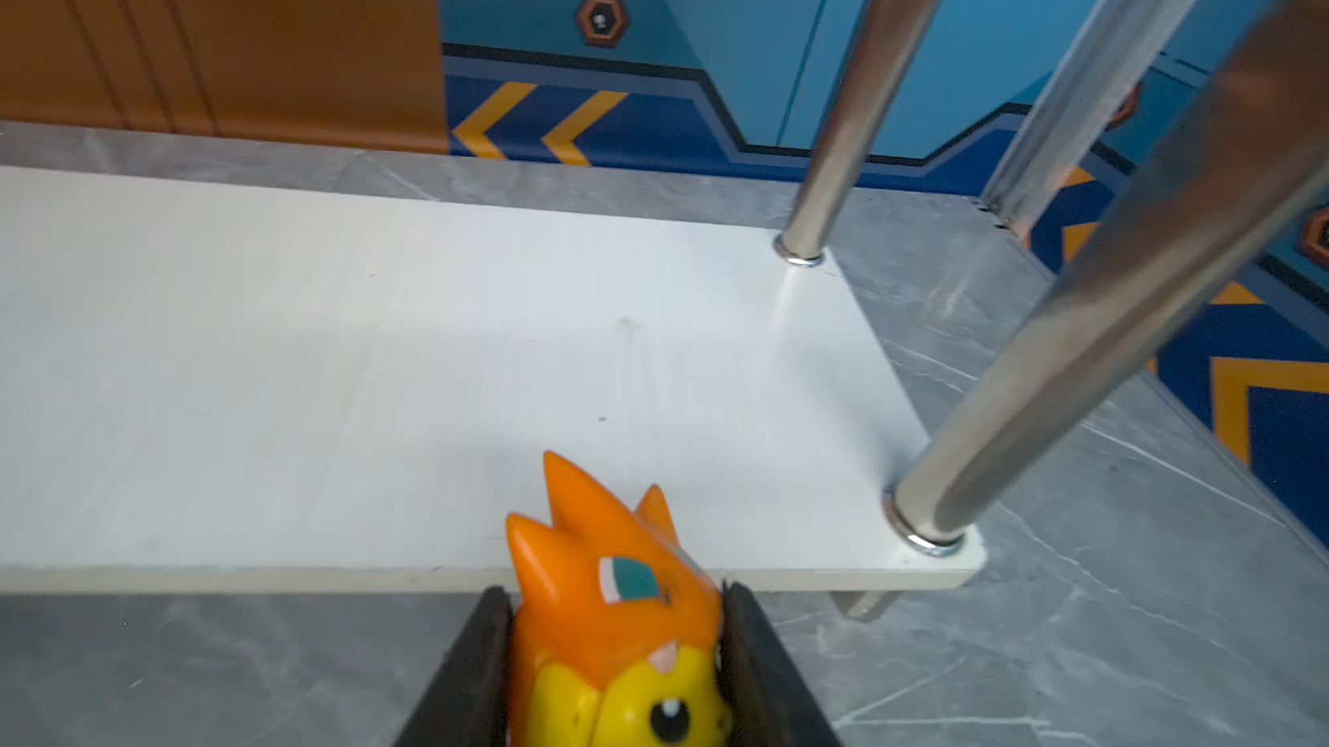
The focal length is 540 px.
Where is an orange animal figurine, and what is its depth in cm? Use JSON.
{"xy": [616, 707], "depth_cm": 6.8}
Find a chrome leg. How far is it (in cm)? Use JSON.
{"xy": [1224, 213], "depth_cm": 11.8}
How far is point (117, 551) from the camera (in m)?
0.165
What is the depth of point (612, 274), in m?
0.287
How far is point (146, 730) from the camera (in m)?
0.186
